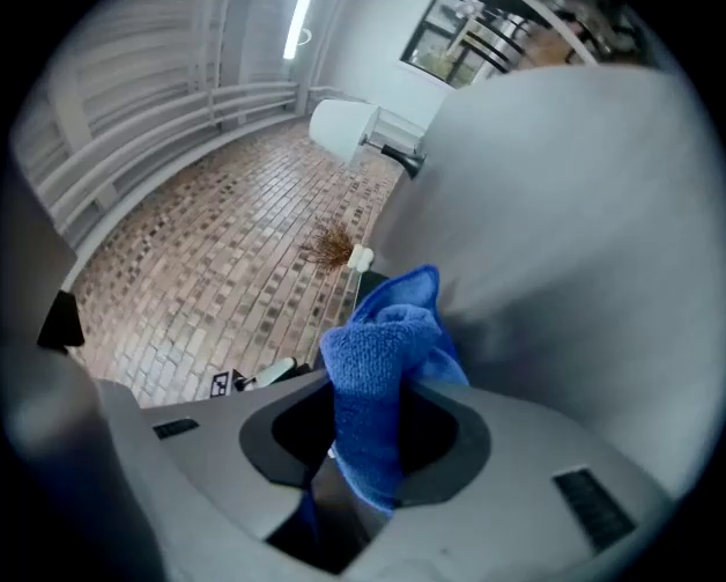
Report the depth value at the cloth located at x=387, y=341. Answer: 86 mm
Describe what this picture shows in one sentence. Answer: A gripper holds a blue cloth beside a large smooth grey-white surface, with a patterned floor, pale walls and a window beyond.
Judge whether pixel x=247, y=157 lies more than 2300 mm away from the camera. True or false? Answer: false
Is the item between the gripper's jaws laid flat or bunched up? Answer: Bunched up
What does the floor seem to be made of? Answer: The floor seems to be made of bricks or brick-like tiles.
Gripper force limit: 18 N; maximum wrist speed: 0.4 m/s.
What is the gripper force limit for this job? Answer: The gripper force limit is 18 N.
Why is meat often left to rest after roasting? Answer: Resting helps the meat keep its juices when it is cut.
